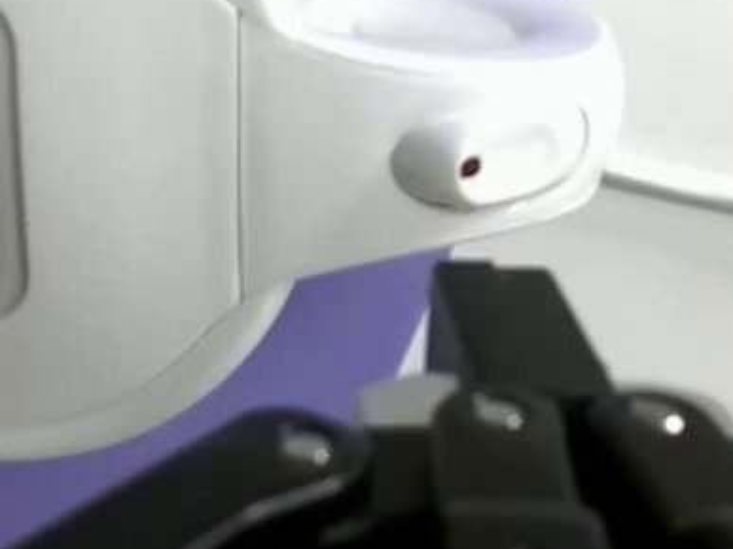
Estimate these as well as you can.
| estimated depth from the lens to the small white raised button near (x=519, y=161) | 24.8 centimeters |
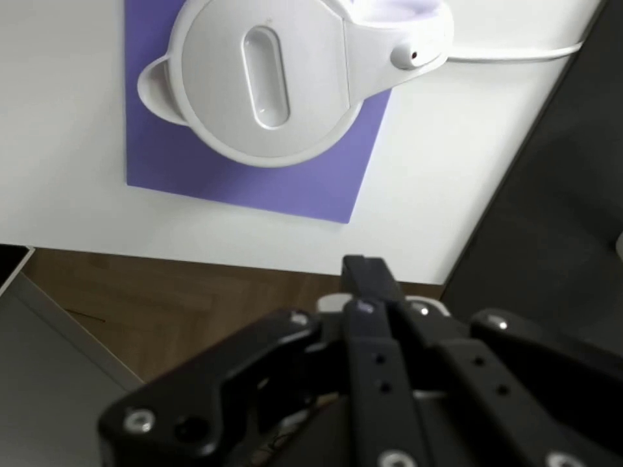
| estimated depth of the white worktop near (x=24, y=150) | 50.8 centimeters |
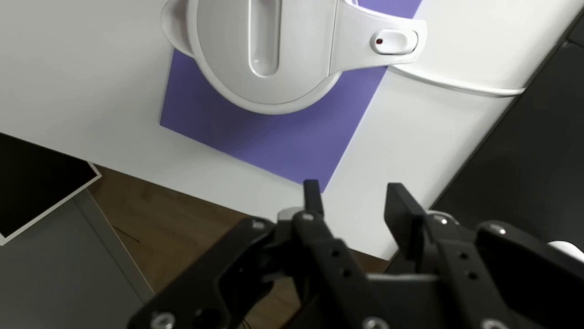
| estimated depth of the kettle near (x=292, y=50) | 24.2 centimeters |
